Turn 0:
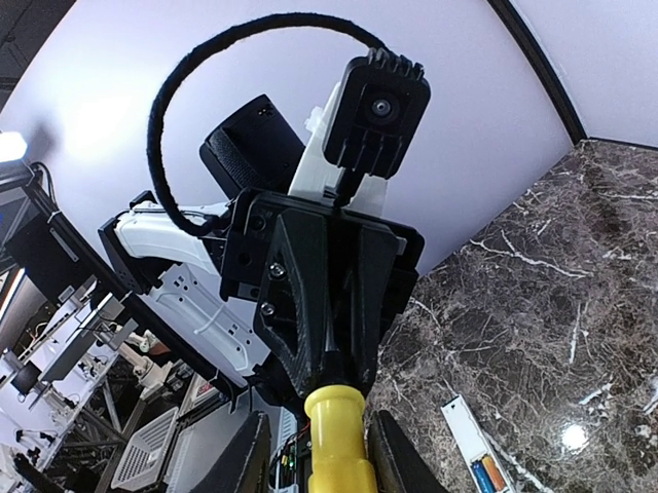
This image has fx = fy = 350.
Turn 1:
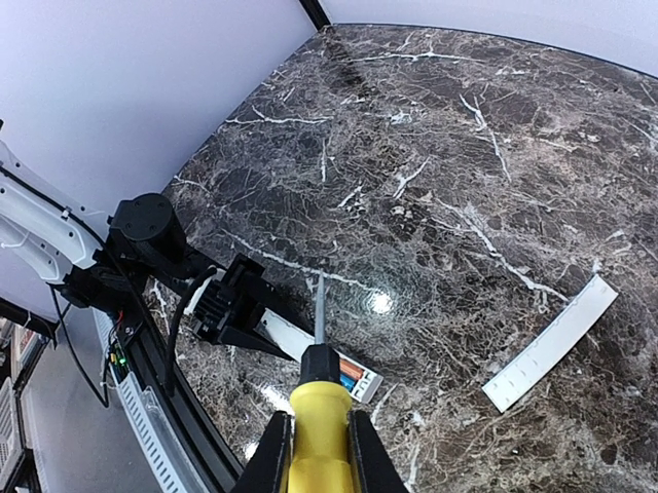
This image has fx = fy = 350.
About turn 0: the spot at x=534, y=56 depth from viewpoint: 0.562 m
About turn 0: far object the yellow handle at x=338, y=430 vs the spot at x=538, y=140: the spot at x=538, y=140
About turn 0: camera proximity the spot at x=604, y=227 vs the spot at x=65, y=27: the spot at x=604, y=227
